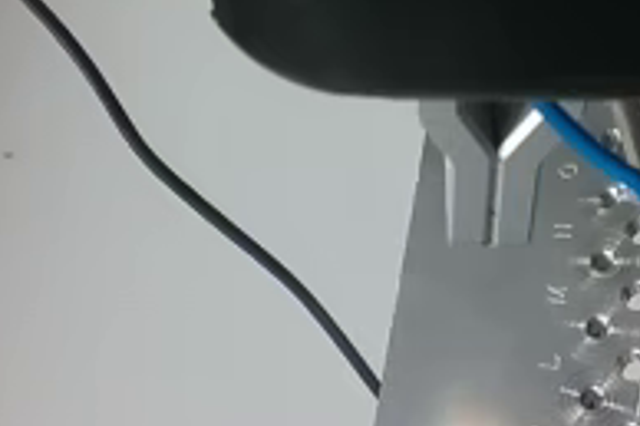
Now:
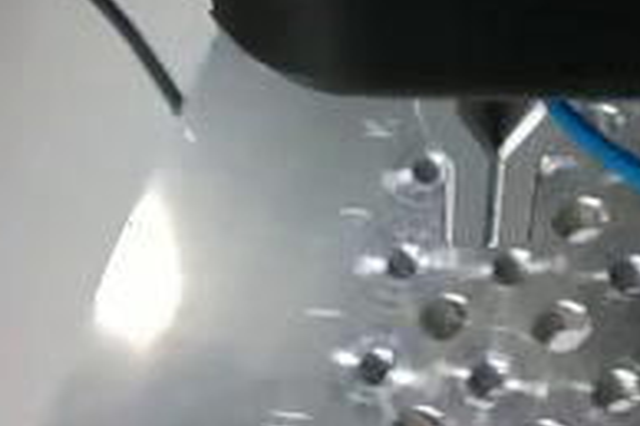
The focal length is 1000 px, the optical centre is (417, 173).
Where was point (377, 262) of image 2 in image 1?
out of view
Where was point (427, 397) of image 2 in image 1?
out of view
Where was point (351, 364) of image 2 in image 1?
out of view
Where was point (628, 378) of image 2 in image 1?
out of view
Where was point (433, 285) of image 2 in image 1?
out of view
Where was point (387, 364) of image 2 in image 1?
out of view
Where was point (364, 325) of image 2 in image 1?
out of view
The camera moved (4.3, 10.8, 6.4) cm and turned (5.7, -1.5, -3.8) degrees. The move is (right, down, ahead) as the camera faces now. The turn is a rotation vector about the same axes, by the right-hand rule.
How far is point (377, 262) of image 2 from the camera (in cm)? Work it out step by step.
In image 1: out of view, so can't triangulate
Estimated depth ≈ 17.9 cm
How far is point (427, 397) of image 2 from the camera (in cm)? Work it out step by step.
In image 1: out of view, so can't triangulate
Estimated depth ≈ 16.1 cm
